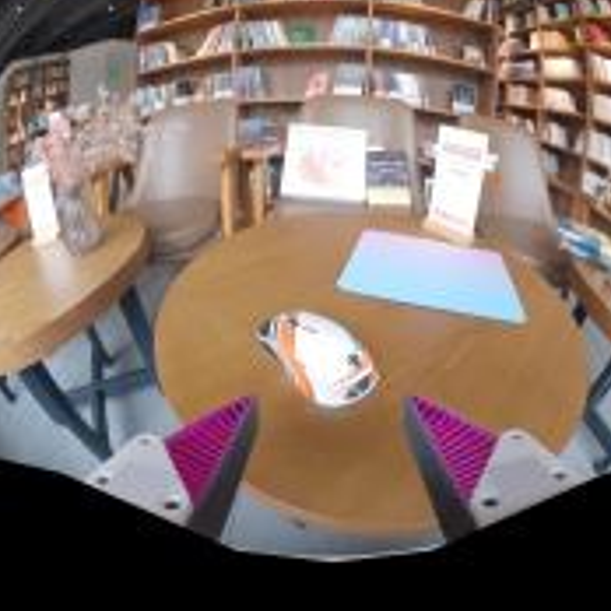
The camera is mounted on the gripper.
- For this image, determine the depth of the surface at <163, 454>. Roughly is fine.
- 93 millimetres
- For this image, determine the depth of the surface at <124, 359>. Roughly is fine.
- 961 millimetres
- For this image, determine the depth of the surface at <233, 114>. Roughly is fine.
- 1014 millimetres
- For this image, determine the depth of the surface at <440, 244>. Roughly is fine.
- 505 millimetres
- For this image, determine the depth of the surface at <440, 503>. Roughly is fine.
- 83 millimetres
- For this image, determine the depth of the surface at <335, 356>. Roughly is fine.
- 254 millimetres
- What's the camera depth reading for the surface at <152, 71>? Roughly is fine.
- 1512 millimetres
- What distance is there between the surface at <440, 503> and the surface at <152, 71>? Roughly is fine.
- 2548 millimetres
